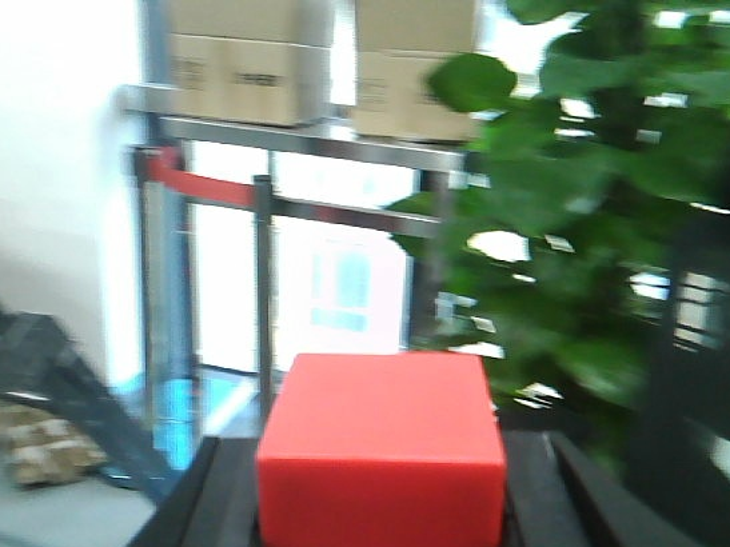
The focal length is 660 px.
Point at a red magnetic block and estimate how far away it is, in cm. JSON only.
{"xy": [381, 454], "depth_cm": 8.3}
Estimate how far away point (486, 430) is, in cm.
8.8
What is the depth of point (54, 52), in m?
1.756
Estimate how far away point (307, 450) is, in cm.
8.3
